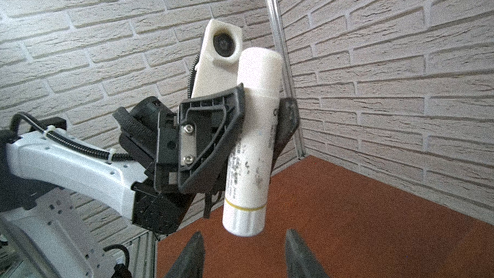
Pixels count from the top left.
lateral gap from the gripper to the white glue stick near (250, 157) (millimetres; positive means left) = -4
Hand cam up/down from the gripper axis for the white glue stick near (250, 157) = up
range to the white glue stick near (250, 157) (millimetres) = 92
